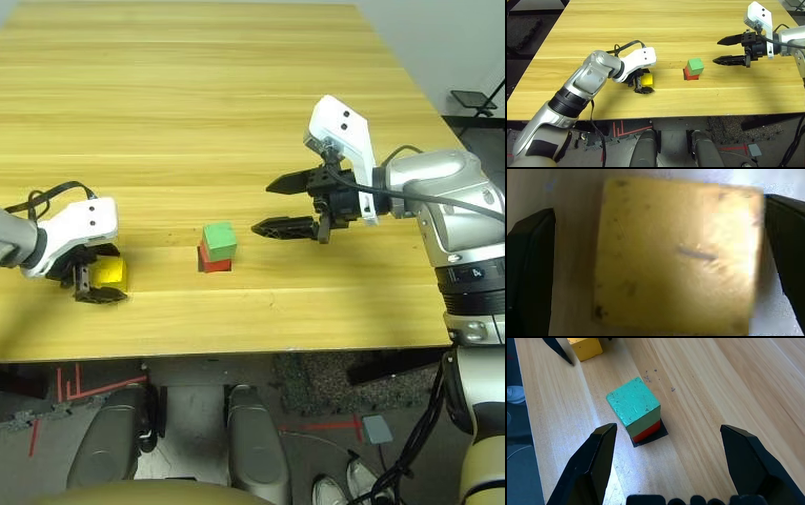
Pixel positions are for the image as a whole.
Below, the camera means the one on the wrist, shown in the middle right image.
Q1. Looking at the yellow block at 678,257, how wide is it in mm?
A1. Roughly 46 mm

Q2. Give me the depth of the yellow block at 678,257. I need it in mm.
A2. Roughly 105 mm

